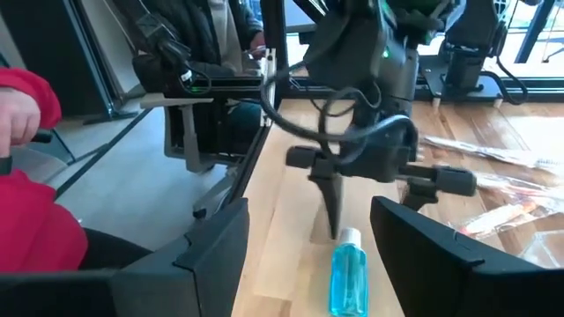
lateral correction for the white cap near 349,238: Right
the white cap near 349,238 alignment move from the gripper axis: 5.6 centimeters right, 13.5 centimeters down
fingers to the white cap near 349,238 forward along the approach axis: 16.4 centimeters
